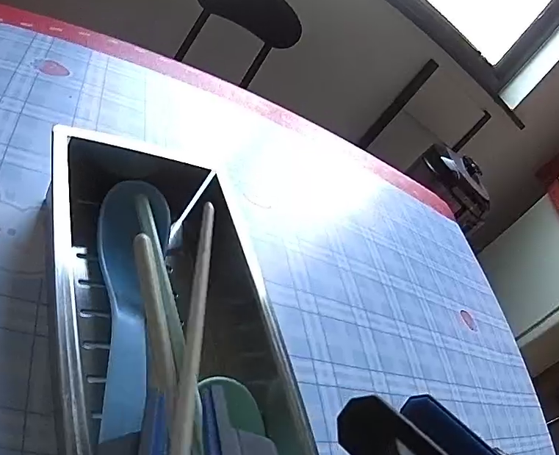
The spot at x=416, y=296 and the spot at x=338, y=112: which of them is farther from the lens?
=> The spot at x=338, y=112
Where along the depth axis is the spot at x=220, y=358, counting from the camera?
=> 20.3 cm
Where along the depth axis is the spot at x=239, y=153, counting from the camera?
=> 36.2 cm
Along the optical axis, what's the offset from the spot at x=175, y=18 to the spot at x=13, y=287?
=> -87.1 cm
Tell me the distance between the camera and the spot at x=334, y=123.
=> 141.5 cm
